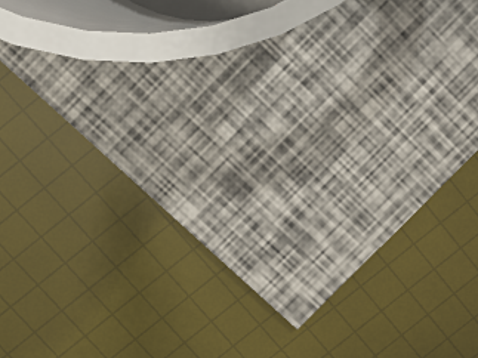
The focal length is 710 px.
fingertip distance (pixel (447, 227)) (meters): 0.109
Euclidean distance to pixel (221, 293) from fingertips (meters): 0.101
